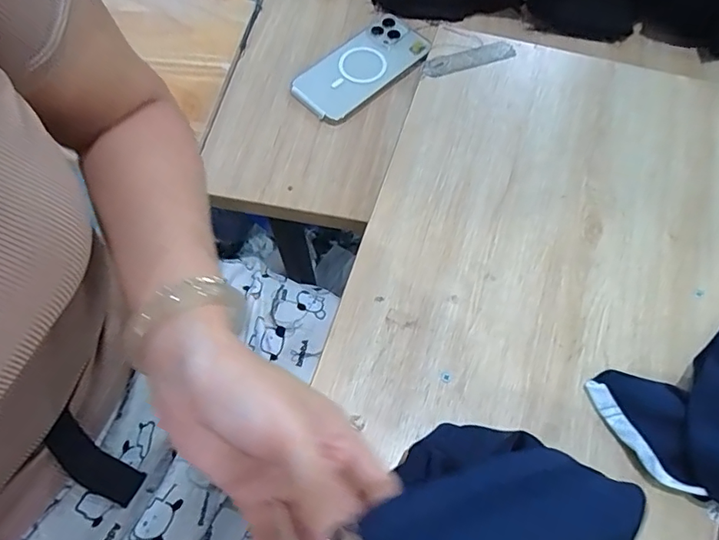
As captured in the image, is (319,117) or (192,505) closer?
(192,505)

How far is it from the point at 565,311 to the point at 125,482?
354 millimetres

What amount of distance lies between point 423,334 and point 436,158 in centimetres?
17.2

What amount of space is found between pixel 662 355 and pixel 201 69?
1.751ft

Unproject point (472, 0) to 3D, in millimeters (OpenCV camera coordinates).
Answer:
(132, -315, 599)

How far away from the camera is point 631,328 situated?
1.358 feet

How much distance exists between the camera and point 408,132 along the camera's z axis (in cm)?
49.8

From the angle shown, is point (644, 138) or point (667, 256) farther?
point (644, 138)

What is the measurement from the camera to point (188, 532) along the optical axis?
0.382m

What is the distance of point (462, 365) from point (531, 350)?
0.191 ft

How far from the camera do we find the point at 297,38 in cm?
59.7

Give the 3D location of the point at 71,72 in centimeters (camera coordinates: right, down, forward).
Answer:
(-17.7, -12.1, 31.5)

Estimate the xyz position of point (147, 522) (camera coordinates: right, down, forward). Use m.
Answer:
(-0.148, 0.177, 0.360)

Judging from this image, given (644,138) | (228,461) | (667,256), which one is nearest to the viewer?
(228,461)

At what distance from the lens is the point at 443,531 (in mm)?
241

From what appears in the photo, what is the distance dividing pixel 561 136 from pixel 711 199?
14.3 cm

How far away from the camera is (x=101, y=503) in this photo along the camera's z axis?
0.337m

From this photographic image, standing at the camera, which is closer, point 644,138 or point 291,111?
point 644,138

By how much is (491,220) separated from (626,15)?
32.7 cm

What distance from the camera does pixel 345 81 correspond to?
0.569m

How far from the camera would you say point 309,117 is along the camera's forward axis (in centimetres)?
55.8

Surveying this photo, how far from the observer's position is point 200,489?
390 mm

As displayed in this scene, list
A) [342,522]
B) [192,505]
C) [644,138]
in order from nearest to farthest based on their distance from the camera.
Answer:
1. [342,522]
2. [192,505]
3. [644,138]
